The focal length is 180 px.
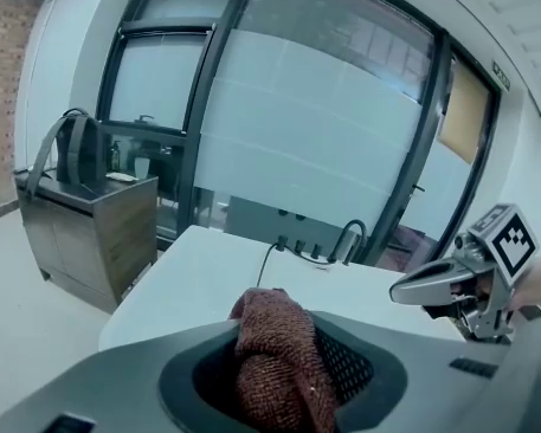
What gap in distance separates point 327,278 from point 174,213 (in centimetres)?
120.5

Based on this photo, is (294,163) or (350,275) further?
(294,163)

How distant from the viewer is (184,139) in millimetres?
1115

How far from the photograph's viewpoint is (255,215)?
1382mm

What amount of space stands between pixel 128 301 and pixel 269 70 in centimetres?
140.2

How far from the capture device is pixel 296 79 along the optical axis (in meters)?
1.039

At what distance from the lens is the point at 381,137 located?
45.41 inches

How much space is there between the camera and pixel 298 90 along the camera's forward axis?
1063 mm

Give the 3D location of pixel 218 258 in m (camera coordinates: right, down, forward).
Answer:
(-0.252, 0.200, 0.829)

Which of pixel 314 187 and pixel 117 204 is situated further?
pixel 314 187

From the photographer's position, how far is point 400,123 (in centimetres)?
110.8

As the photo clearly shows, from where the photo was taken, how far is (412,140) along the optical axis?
1.145 meters

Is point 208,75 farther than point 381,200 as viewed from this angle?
No

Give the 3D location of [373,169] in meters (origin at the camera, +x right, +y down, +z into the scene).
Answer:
(0.782, -0.370, 1.236)

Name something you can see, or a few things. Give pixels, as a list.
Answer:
- maroon cloth [277, 375]

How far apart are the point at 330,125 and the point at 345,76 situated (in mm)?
381

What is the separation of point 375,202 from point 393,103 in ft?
2.597

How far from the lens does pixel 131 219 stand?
744mm
